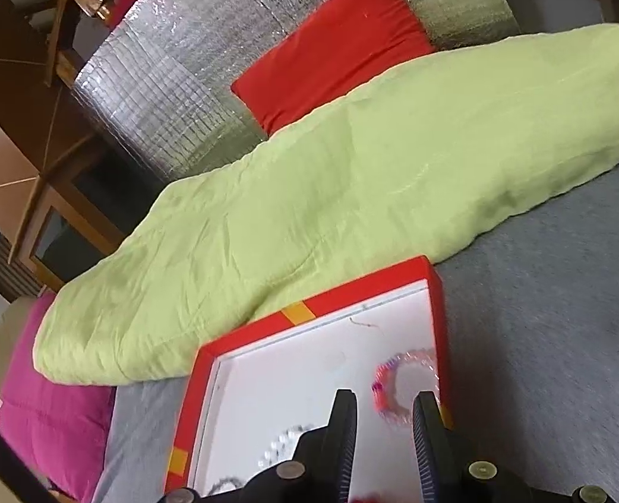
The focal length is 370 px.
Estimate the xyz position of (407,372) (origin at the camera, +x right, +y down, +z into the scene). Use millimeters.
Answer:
(62, 77, 218)

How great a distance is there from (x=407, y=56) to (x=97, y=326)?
669 millimetres

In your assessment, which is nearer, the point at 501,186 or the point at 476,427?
the point at 476,427

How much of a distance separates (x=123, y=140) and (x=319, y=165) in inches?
32.19

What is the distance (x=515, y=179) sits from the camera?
22.6 centimetres

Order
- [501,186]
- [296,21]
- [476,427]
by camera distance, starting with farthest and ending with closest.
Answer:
[296,21], [501,186], [476,427]

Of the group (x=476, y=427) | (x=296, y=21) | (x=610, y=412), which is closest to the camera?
(x=610, y=412)

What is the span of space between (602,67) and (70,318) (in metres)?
0.698

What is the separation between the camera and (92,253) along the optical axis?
91.8 centimetres

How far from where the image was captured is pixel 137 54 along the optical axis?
0.753m

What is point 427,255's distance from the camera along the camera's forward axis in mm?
267

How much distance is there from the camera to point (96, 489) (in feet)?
1.353

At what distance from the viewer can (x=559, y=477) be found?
0.118 meters

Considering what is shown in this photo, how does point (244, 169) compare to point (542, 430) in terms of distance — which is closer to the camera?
point (542, 430)

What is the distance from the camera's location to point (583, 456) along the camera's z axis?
0.385 ft

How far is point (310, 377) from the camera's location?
27.4cm

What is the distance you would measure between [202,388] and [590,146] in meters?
0.416

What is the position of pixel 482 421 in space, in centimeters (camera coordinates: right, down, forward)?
(9.3, 9.3, 16.8)

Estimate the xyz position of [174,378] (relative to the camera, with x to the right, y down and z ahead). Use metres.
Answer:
(-0.187, 0.161, 0.445)

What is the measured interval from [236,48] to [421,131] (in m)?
0.656

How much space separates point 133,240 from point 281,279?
0.447 m

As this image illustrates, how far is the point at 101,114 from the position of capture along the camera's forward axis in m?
0.860

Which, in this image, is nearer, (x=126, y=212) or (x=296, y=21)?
(x=296, y=21)
